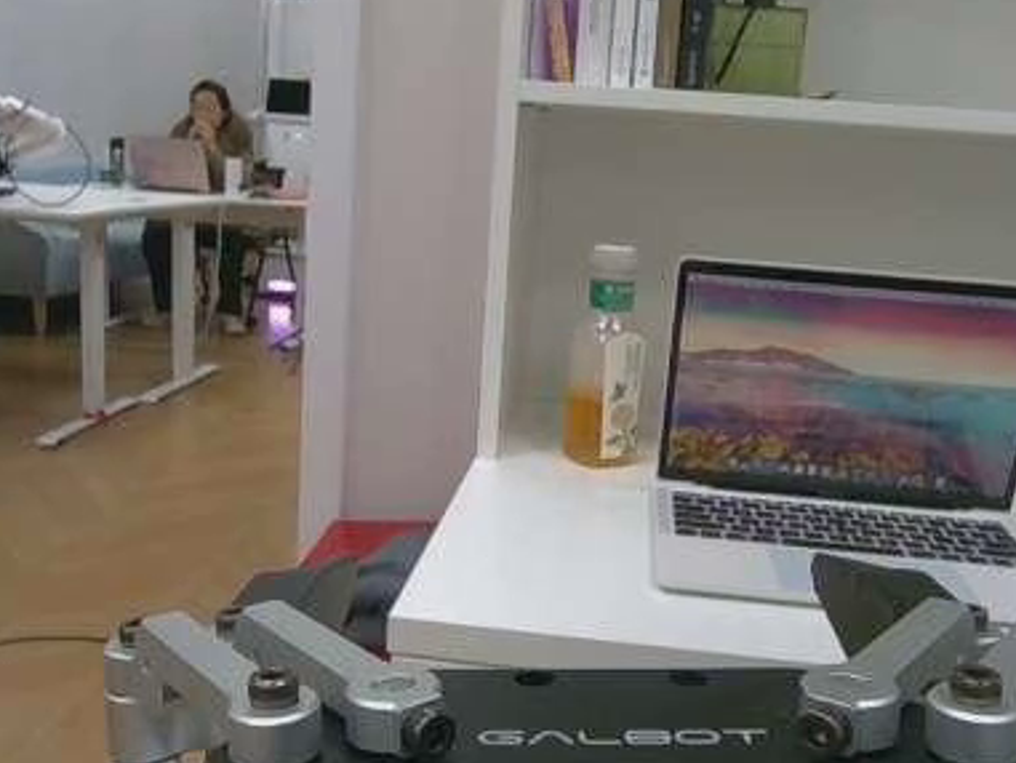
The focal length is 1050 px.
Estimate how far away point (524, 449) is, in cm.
101.7
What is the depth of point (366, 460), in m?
1.260
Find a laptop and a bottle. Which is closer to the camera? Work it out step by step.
Laptop: pixel (161, 161), depth: about 456.5 cm
Bottle: pixel (604, 377), depth: about 95.4 cm
Comparison: 95.4 < 456.5
Closer to the camera: bottle
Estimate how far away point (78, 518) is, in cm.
270.9
